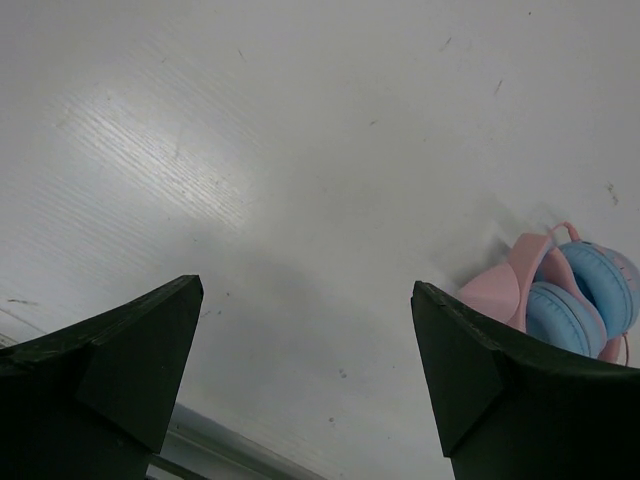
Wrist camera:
### Estimate how far the spot at (190, 168) lies from the headphones located at (570, 295) in the physical scene.
1: 317 millimeters
2: 585 millimeters
3: 1995 millimeters
4: 1080 millimeters
1

### Which of the headphones located at (570, 295) and the spot at (558, 393) is at the front, depth-wise?
1: the spot at (558, 393)
2: the headphones located at (570, 295)
1

### i need the depth for the spot at (538, 282)
1: 73 millimeters
2: 155 millimeters
3: 34 millimeters
4: 332 millimeters
4

### In terms of distance to the camera, which is greater: the spot at (106, 362) or the spot at (318, 293)?
1: the spot at (106, 362)
2: the spot at (318, 293)
2

### Quick check: how far is the spot at (318, 293) from the spot at (106, 362)?
1: 154 millimeters
2: 241 millimeters
2

### how far is the spot at (173, 239) from the spot at (207, 226) in real life
1: 26 millimeters
2: 53 millimeters
3: 13 millimeters
4: 108 millimeters
1

### In this photo, does the spot at (190, 168) lie less than 480 millimeters from the point the shot was taken from?
1: No
2: Yes
2

### How much distance separates the camera from the spot at (173, 239)?
1: 72 millimeters
2: 289 millimeters
3: 578 millimeters
4: 145 millimeters
2

